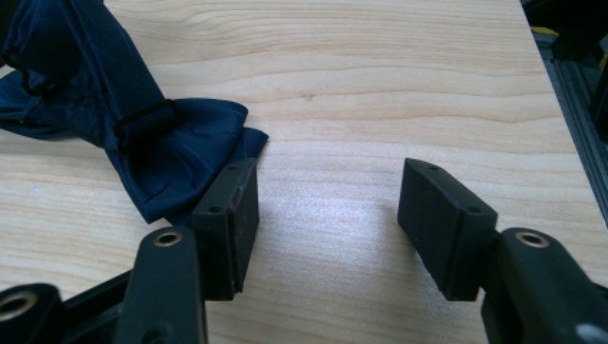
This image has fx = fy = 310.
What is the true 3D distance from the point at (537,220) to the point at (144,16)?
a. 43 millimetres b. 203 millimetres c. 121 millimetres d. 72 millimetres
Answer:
b
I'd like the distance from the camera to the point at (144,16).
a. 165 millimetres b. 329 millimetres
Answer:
a
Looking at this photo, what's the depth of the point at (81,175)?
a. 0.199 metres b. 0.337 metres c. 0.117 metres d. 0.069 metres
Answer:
c
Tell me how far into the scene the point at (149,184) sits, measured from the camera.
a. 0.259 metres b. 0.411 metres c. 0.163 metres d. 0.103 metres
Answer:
d
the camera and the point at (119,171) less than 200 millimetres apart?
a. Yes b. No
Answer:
a
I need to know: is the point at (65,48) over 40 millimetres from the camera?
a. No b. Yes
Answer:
b
